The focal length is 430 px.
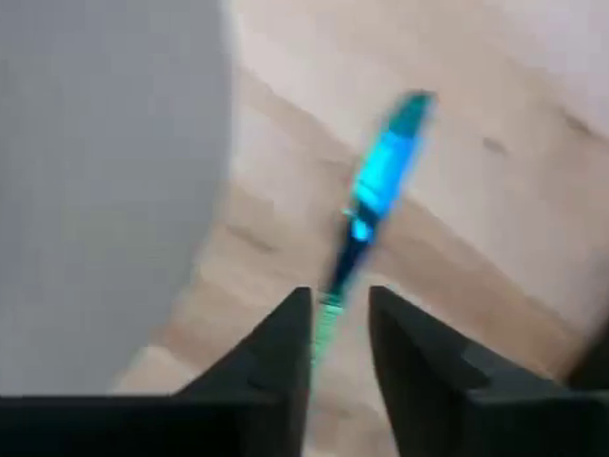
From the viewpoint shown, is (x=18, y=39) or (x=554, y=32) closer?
(x=18, y=39)

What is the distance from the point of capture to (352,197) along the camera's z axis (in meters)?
0.216

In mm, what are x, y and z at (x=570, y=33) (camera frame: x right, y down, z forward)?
(143, -105, 228)

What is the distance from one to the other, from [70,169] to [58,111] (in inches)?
1.05

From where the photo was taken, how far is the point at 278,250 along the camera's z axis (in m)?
0.212

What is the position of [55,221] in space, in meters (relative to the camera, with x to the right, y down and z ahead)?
(-0.116, -0.003, 0.195)

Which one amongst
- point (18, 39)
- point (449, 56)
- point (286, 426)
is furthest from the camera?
point (449, 56)

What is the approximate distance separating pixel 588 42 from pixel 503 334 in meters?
0.165

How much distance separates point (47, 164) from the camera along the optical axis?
7.57 inches

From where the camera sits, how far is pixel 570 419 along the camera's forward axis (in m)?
0.040

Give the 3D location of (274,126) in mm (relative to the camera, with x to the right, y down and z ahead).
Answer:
(-15, -50, 208)

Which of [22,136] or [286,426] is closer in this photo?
[286,426]

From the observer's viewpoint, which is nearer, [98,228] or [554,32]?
[98,228]

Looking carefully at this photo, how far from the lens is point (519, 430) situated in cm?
4.7

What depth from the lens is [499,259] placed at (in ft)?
0.758

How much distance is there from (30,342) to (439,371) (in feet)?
0.663

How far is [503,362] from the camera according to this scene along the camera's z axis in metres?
0.067

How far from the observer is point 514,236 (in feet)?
0.759

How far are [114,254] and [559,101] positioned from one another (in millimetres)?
244

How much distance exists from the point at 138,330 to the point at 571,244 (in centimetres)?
23.5

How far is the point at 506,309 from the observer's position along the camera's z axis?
234mm

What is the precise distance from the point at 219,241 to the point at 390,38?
0.133 meters

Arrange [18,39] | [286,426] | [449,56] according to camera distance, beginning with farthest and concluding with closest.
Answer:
[449,56] → [18,39] → [286,426]
